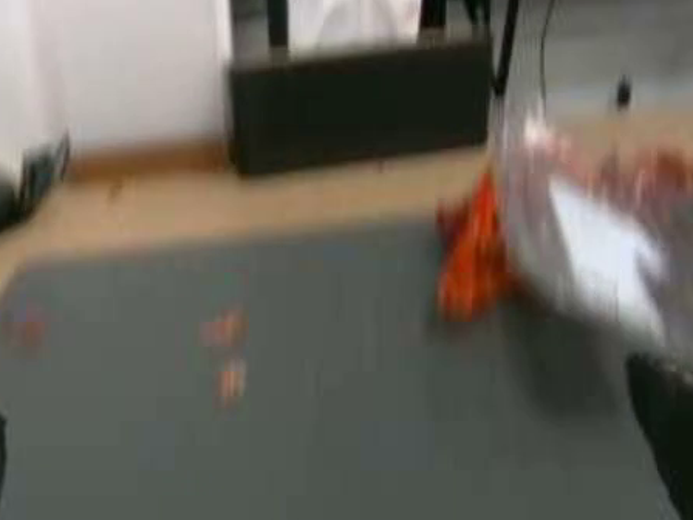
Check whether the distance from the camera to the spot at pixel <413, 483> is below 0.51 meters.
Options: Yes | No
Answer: Yes
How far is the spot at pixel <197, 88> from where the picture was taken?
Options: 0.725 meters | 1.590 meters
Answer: 0.725 meters
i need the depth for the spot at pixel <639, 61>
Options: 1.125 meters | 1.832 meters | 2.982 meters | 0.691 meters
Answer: 2.982 meters
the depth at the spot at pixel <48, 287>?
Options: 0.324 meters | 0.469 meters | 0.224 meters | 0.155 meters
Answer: 0.469 meters
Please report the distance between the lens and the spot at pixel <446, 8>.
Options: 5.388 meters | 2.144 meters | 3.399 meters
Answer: 2.144 meters
